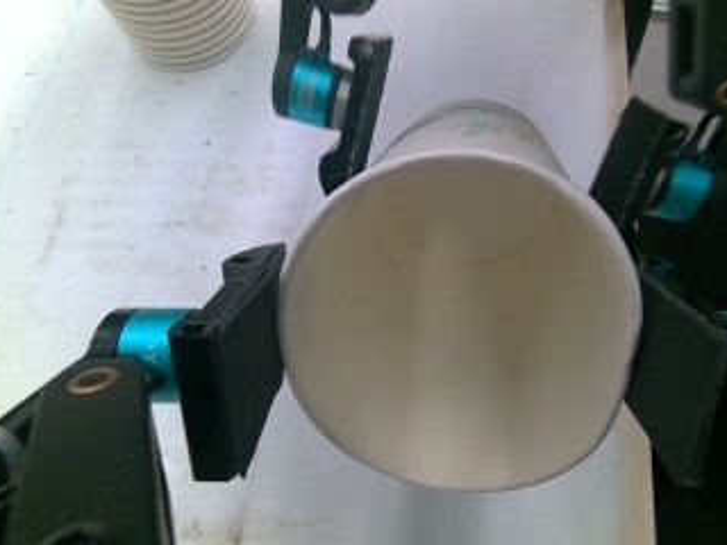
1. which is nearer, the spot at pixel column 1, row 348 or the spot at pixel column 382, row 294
The spot at pixel column 382, row 294
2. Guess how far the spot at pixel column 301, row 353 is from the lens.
Approximately 9.6 centimeters
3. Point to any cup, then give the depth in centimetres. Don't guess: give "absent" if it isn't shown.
column 462, row 330, 13.3 centimeters
